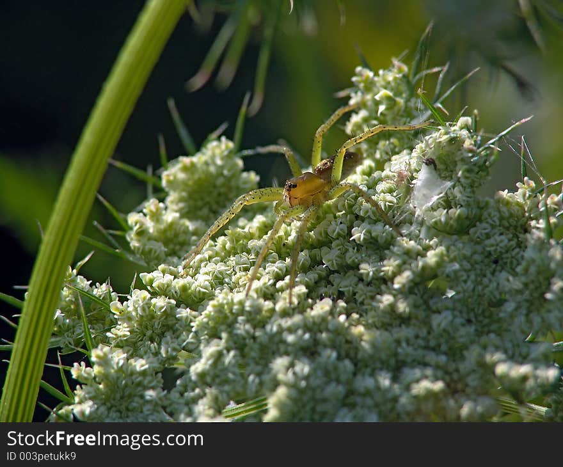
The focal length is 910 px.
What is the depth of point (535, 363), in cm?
7.1
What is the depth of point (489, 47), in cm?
10.4
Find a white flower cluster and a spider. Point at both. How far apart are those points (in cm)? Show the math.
White flower cluster: pixel (189, 202), depth ≈ 9.8 cm
Spider: pixel (304, 190), depth ≈ 9.0 cm
Difference across the image ≈ 1.2 cm
Depth difference = 9.8 - 9.0 = 0.8 cm
Distance = √(difference across the image² + depth difference²) = √(1.2² + 0.8²) = 1.4 cm
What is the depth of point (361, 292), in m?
0.08
